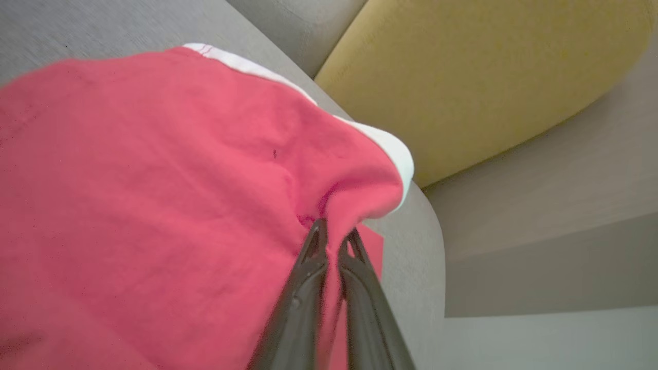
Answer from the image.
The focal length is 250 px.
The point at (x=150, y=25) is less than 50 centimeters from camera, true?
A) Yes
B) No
A) Yes

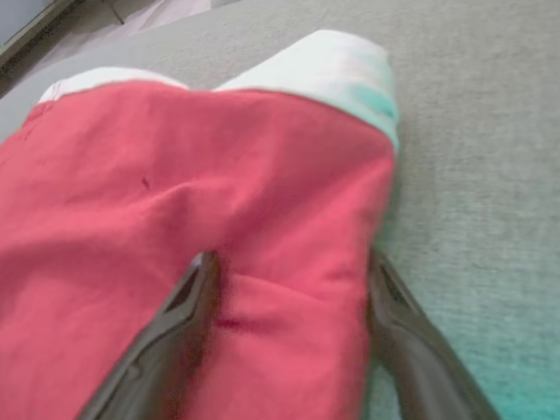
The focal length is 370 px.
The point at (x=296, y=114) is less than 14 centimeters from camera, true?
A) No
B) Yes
B) Yes

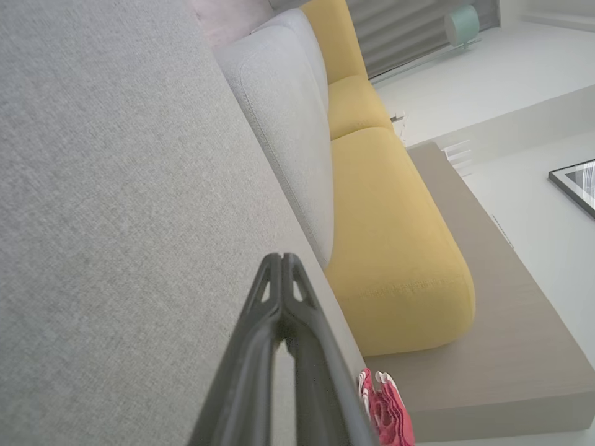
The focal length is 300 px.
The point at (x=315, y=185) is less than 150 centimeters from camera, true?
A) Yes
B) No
A) Yes

